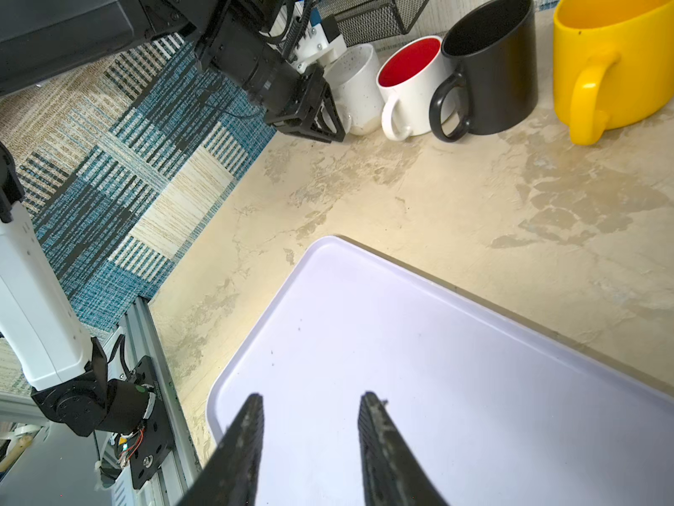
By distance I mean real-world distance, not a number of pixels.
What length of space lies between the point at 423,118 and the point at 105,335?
790mm

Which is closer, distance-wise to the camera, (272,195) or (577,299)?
(577,299)

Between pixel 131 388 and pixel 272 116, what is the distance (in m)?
0.415

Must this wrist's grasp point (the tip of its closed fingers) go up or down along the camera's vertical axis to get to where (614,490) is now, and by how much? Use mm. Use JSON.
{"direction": "down", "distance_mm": 76}

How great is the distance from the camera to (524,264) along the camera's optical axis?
263 millimetres

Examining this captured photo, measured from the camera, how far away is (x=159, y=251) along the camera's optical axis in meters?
0.655

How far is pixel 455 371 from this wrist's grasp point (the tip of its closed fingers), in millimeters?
189

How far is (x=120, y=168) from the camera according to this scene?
55.9 cm

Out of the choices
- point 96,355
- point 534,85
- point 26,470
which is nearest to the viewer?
point 534,85

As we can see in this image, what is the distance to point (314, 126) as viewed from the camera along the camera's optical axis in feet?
1.230

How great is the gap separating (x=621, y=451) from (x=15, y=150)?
831 mm

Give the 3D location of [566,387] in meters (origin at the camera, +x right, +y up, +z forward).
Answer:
(0.153, -0.085, 0.209)

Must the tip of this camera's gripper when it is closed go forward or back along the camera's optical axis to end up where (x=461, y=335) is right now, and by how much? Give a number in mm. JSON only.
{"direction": "forward", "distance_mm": 162}

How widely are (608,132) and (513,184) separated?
82 mm

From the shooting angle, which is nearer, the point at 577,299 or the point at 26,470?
the point at 577,299

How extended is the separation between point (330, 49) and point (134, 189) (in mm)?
503

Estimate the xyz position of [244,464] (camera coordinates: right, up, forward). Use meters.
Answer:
(-0.023, -0.048, 0.067)

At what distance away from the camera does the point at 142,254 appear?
2.078 feet

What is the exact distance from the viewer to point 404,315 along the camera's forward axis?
0.290 meters

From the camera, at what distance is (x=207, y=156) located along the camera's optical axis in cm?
66.5

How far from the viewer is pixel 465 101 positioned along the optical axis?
1.074 ft

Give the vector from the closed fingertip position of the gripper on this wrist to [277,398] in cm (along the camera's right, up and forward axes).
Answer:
(-5.8, -10.3, 22.1)

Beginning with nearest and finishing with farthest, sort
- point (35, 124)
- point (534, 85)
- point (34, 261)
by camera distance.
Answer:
point (34, 261), point (534, 85), point (35, 124)

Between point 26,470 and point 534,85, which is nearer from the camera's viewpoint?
point 534,85

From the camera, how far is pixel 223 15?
279mm

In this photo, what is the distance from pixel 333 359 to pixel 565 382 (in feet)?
0.612

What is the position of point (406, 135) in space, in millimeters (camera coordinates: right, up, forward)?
(92, 149, 393)
